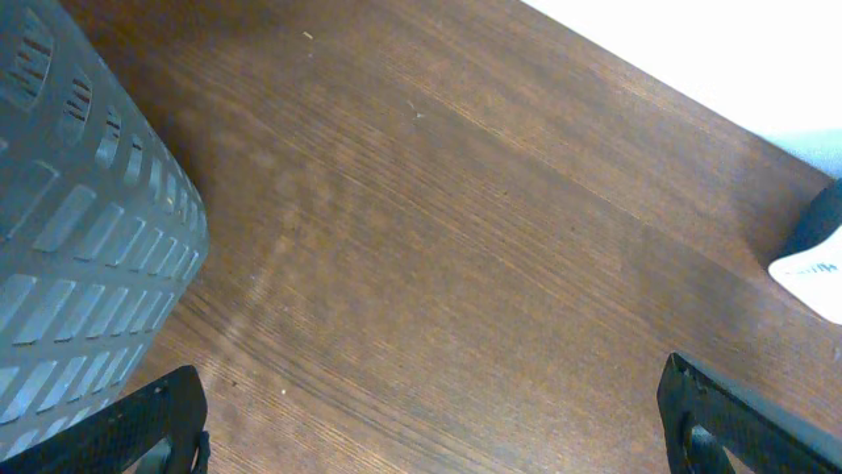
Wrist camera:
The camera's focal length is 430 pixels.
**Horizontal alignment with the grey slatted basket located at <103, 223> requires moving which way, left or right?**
left

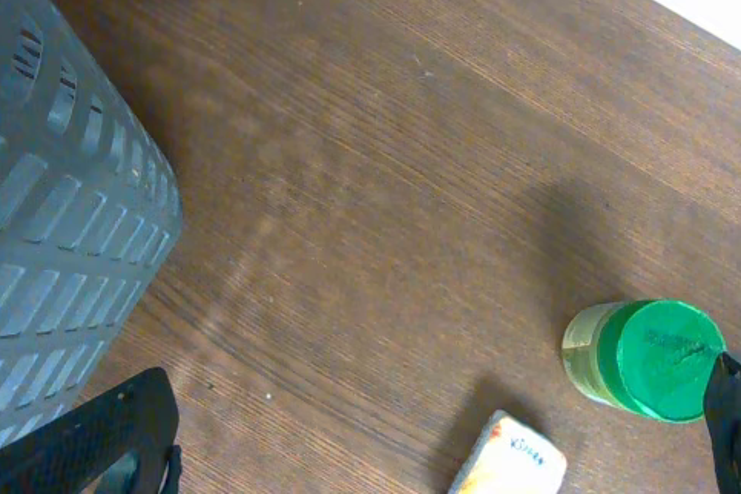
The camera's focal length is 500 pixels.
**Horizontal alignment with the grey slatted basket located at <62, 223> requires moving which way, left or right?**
left

